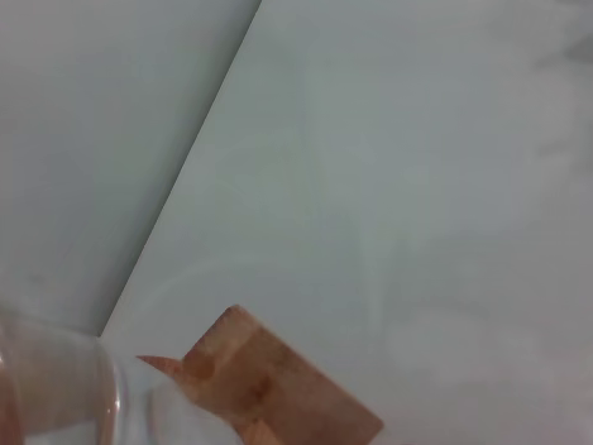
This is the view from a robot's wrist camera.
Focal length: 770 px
3D dist the surface at (323, 326) to the surface at (243, 133): 13cm
est. distance the surface at (77, 121) to the surface at (291, 62): 13cm
farthest of the surface at (323, 326) and the surface at (291, 62): The surface at (291, 62)
relative depth the surface at (243, 133) wrt the surface at (334, 350): 8cm
the surface at (77, 121) depth from viewpoint: 38cm
sensor-to-surface at (250, 215) distance: 41cm
depth of the surface at (144, 192): 43cm
